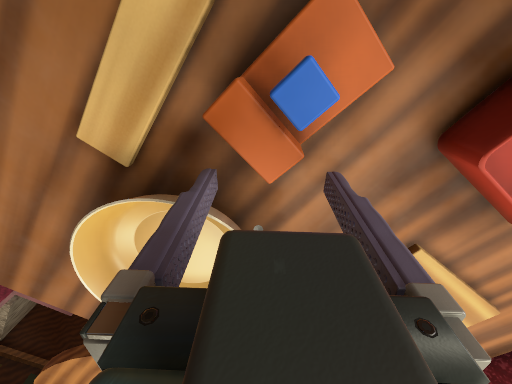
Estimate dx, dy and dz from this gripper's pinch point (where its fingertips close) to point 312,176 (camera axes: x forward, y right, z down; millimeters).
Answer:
(29, 39, -5)

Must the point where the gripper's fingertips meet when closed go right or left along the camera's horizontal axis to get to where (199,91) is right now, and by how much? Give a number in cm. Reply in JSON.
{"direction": "left", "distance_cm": 5.4}

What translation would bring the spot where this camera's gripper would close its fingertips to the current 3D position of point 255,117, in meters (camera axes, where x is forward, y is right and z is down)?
(-0.042, -0.011, -0.033)

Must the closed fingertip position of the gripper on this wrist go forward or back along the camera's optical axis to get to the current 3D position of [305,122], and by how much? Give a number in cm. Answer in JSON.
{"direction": "back", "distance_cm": 5.2}

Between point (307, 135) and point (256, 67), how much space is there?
0.05m

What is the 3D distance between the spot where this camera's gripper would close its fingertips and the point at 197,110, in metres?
0.08

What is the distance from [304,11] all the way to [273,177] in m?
0.09

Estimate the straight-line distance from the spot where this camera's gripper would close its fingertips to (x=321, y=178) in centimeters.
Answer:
5.6

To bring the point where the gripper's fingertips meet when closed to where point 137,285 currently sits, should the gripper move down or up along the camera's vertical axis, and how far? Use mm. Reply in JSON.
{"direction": "down", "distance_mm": 39}

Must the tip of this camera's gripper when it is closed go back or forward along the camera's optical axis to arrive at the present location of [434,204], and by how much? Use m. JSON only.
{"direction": "forward", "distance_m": 0.037}

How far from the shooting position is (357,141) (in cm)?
17.9

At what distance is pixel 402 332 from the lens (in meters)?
0.03

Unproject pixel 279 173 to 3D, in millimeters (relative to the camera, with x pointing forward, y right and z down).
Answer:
(142, 15, -12)

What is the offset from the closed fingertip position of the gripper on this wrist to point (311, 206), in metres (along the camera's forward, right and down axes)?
(0.045, 0.042, 0.023)

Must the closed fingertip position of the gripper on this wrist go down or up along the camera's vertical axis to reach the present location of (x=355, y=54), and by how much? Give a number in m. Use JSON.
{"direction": "up", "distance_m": 0.071}

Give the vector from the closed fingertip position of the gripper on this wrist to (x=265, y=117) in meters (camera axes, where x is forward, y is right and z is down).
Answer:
(-0.043, -0.006, -0.033)

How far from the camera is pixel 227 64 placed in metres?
0.16

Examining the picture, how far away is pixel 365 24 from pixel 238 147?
97mm

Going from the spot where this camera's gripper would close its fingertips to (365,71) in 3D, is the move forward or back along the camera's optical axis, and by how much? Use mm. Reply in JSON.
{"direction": "back", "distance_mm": 36}

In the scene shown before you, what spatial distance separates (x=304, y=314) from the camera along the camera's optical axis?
33 mm
